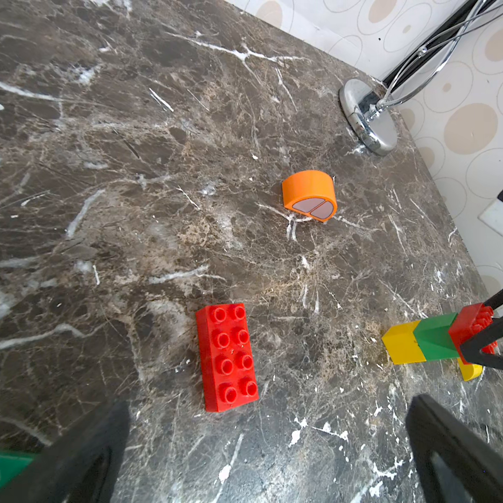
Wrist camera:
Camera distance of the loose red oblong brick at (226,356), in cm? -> 19.1 centimetres
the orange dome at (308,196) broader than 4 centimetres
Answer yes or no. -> yes
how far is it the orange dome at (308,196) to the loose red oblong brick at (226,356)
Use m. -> 0.175 metres
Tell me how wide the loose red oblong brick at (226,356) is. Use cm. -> 3.6 centimetres
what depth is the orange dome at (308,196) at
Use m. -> 0.295 metres
